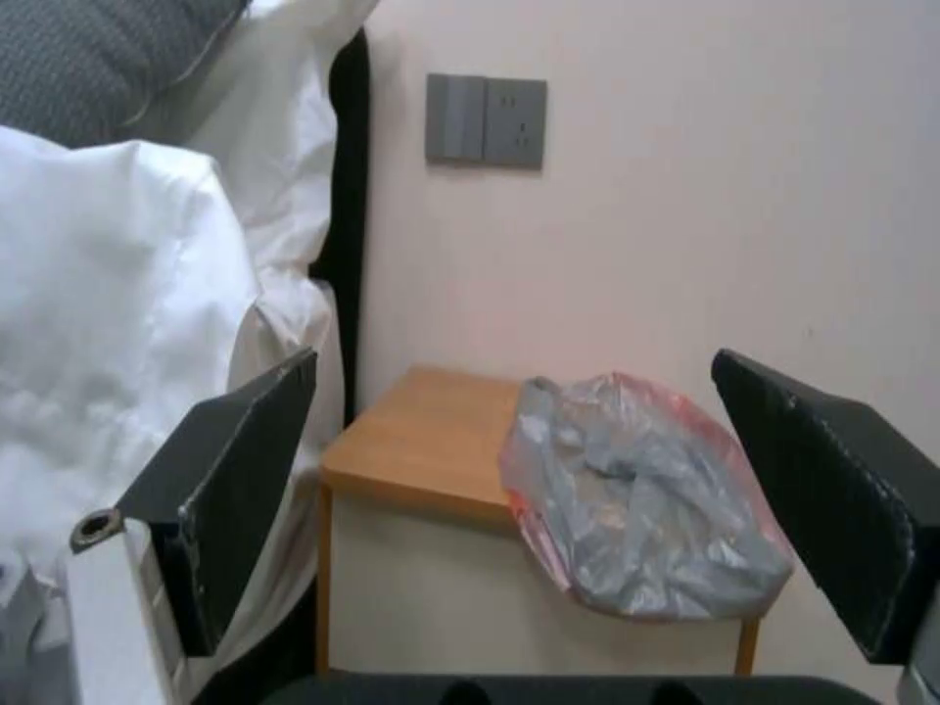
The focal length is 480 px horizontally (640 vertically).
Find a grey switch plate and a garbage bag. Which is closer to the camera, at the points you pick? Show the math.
Grey switch plate: at (514, 128), depth ~ 68.7 cm
Garbage bag: at (641, 510), depth ~ 38.2 cm
Compare the depths: 38.2 < 68.7
Closer: garbage bag
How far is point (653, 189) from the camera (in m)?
0.675
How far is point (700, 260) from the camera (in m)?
0.678
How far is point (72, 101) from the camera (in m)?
0.355
